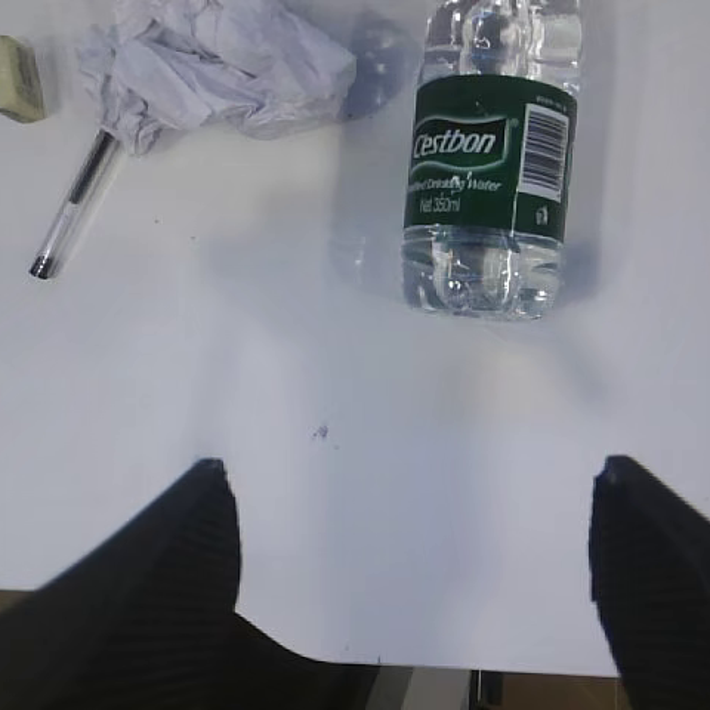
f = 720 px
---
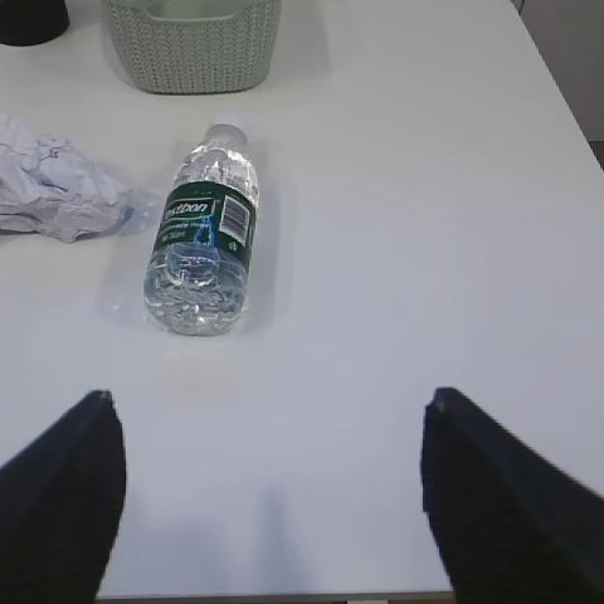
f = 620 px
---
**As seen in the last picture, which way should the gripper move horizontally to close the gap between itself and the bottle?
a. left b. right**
a

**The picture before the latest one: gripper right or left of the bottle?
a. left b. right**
a

